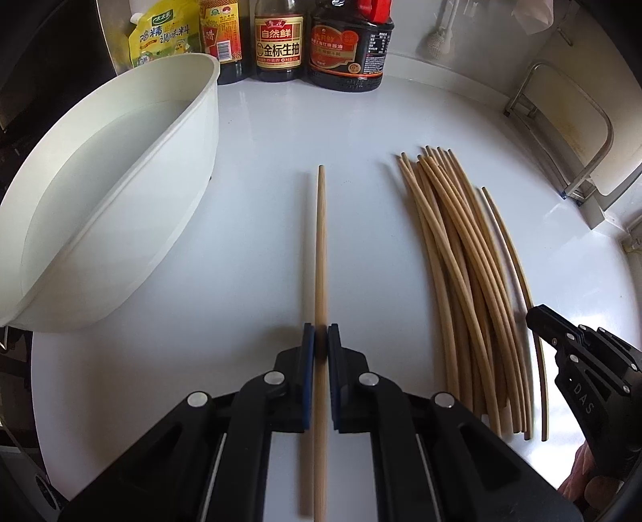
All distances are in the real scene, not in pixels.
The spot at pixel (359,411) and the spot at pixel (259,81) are 36.5cm apart.
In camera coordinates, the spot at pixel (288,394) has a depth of 7.4cm.
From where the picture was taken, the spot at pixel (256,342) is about 13.1cm away.
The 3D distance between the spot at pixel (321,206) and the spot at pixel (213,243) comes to 7.7cm.
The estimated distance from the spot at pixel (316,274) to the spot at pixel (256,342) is 5.3cm.
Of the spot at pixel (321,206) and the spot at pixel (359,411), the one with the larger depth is the spot at pixel (321,206).
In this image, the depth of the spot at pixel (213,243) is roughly 15.3cm.
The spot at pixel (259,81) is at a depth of 25.5cm.
